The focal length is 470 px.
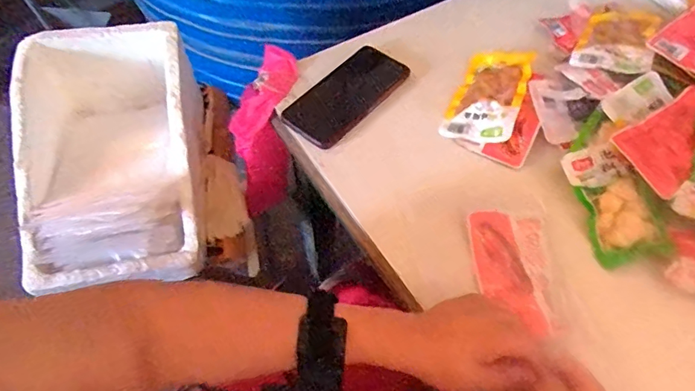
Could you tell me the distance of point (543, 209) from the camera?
0.485 metres

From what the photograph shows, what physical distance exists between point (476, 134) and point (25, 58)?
0.585 m

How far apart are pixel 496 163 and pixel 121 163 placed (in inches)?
19.48

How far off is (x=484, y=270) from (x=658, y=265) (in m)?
0.169

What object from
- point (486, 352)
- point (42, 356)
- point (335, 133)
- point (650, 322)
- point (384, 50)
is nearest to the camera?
point (42, 356)

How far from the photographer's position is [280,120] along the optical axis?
55.9 centimetres

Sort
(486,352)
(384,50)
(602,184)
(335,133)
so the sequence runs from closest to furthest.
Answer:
(486,352) < (602,184) < (335,133) < (384,50)

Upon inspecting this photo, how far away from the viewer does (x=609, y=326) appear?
1.388 ft

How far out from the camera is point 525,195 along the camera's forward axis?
49.4 centimetres

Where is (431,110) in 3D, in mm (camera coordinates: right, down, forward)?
(101, -102, 564)

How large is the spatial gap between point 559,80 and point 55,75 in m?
0.662

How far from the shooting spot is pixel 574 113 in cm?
53.2

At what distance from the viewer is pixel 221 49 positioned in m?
1.054

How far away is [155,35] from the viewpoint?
26.03 inches

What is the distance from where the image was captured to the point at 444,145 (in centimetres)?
53.4

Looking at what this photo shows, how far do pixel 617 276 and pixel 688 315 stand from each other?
64 mm

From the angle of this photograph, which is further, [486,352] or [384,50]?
[384,50]

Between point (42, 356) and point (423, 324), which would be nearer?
point (42, 356)

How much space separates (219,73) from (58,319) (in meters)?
0.906

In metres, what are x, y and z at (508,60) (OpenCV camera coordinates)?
(0.201, -0.169, 0.589)

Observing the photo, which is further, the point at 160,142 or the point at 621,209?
the point at 160,142

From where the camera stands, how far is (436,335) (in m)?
0.362

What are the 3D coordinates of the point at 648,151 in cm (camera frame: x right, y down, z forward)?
(29.7, -4.4, 46.5)
